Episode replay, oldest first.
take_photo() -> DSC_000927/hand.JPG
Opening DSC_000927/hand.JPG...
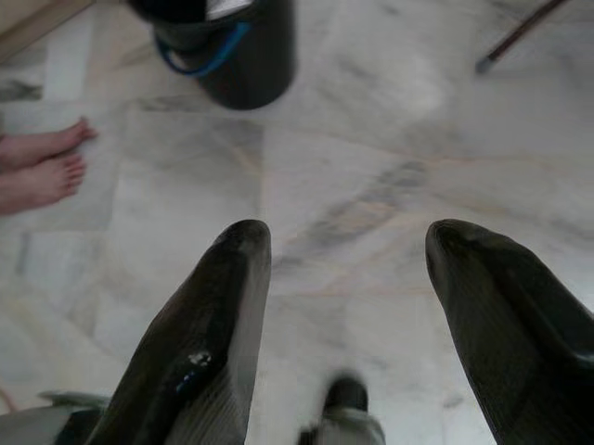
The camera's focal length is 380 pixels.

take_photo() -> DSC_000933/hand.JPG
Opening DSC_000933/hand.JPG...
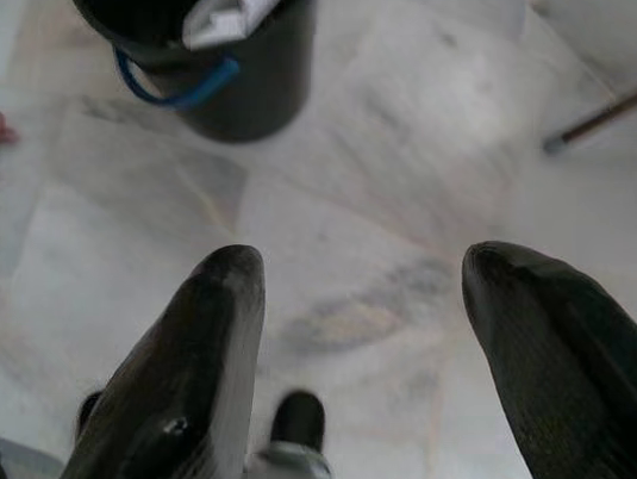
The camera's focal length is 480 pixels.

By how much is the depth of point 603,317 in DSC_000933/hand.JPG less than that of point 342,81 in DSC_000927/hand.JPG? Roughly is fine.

30 inches.

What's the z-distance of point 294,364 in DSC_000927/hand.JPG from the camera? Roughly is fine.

26 inches.

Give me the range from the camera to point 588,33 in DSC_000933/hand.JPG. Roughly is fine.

34 inches.

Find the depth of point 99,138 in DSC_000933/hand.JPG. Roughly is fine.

31 inches.

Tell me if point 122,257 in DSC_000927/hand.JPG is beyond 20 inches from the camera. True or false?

True.

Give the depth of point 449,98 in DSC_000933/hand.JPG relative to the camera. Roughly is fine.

30 inches.

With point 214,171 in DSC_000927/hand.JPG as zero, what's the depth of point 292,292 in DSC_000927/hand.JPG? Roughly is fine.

-5 inches.

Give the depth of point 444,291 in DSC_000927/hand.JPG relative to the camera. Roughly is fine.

3 inches.

